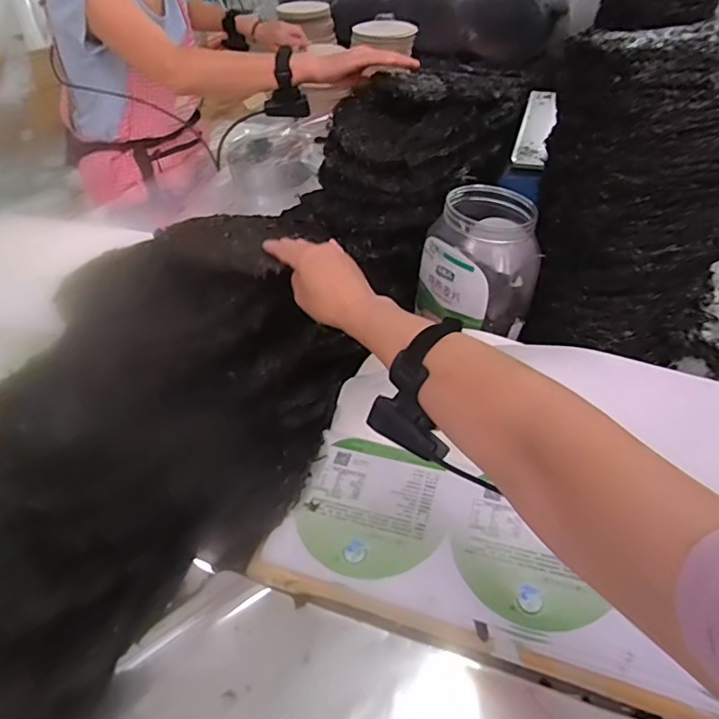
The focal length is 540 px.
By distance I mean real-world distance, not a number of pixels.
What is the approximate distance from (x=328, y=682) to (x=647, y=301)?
1.646 feet

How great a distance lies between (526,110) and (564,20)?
1.944ft

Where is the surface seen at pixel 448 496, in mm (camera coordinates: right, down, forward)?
(89, 135, 537)

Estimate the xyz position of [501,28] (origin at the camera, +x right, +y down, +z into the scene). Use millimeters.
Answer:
(380, -887, 1363)

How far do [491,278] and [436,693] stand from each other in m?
0.40

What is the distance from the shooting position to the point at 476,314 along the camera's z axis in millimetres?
635

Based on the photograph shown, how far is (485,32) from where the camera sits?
4.555ft

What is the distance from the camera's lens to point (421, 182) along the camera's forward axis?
677 millimetres

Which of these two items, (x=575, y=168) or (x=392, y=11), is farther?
(x=392, y=11)

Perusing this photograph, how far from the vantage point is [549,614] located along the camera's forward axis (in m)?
0.47

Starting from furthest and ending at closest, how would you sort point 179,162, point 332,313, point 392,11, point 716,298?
point 392,11, point 179,162, point 716,298, point 332,313

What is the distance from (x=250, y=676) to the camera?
467 millimetres

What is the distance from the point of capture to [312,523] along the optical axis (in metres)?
0.54

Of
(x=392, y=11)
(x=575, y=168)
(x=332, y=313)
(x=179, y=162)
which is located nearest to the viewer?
(x=332, y=313)

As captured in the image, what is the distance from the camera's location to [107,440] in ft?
1.78

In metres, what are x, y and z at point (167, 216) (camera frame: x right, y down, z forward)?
(-0.446, -0.333, 1.250)

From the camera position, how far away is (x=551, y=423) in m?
0.33

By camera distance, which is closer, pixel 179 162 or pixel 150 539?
pixel 150 539

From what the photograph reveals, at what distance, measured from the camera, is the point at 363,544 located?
518mm

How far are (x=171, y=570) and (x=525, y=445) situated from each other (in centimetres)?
34.5

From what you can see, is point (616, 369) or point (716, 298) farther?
point (716, 298)

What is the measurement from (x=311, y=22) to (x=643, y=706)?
166.7 centimetres

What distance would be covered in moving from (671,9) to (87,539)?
45.90 inches
